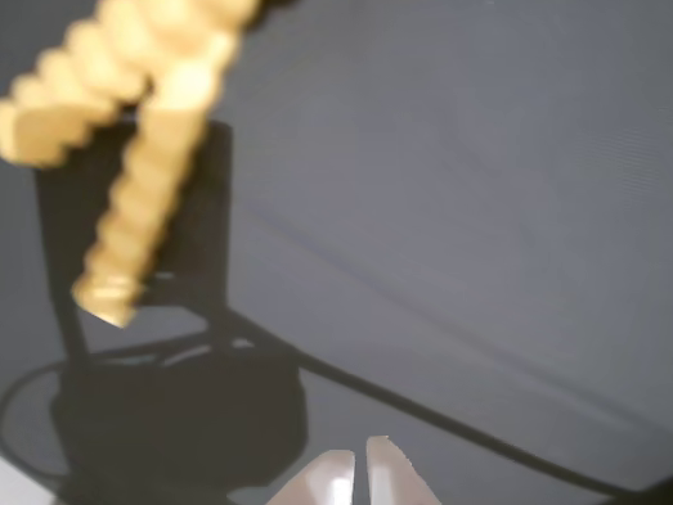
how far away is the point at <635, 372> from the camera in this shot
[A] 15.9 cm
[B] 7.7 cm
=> A
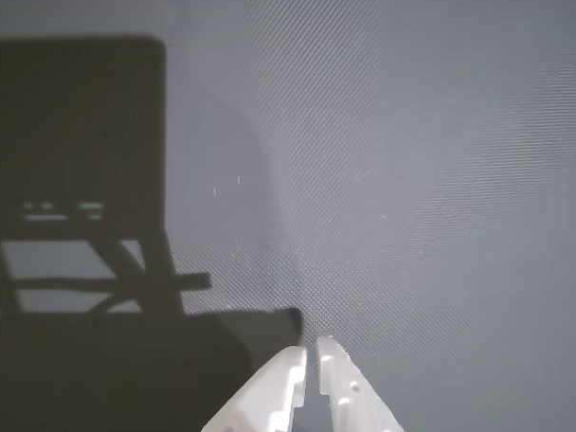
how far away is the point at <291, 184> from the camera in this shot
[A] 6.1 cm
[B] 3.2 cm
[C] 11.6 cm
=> C
